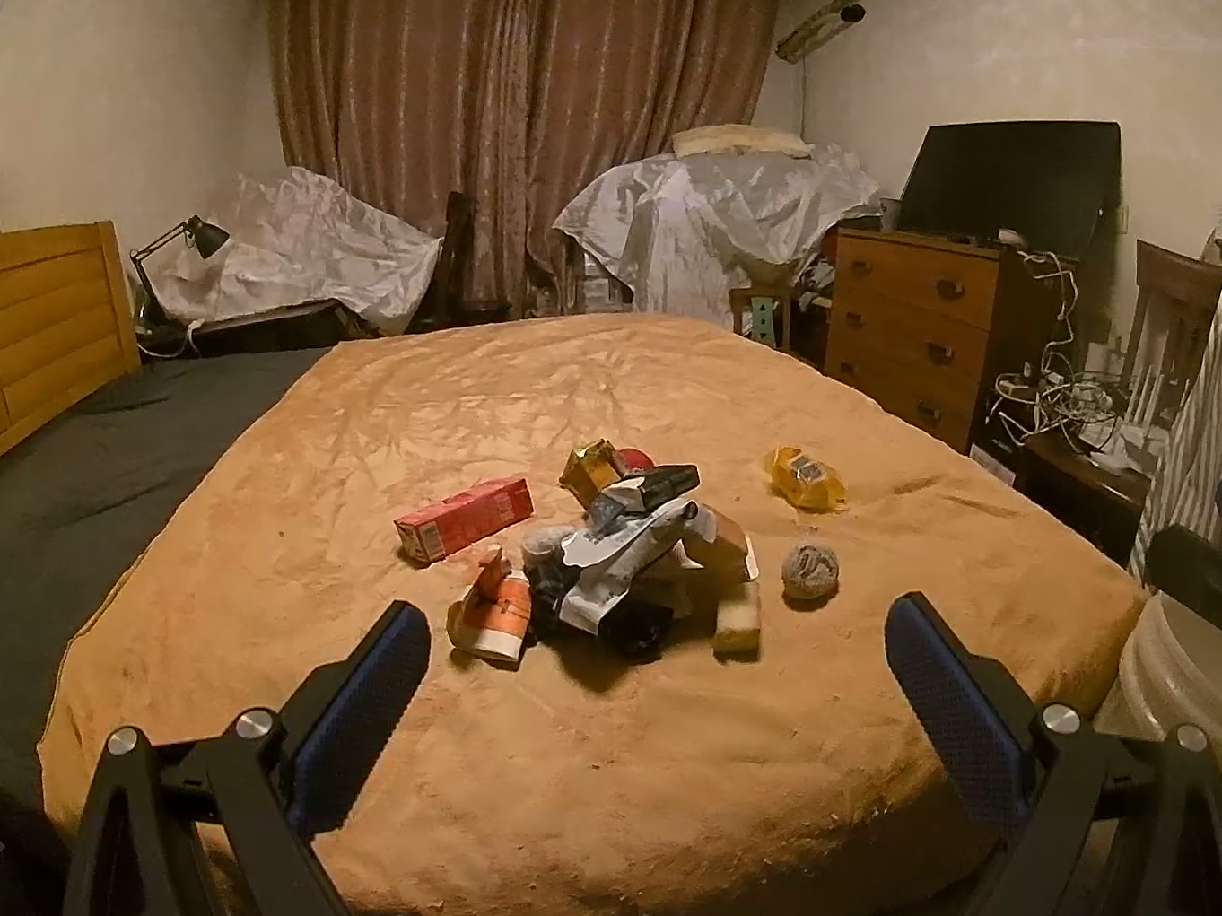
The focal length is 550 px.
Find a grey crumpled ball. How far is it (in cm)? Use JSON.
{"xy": [809, 571], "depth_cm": 41.9}
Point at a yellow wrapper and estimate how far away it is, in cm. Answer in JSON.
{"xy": [805, 479], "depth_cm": 55.7}
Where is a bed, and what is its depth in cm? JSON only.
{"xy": [565, 804], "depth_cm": 26.6}
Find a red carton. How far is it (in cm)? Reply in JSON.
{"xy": [466, 521], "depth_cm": 48.3}
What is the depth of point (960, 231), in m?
1.53
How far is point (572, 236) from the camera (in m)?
2.37
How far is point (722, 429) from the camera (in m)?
0.78
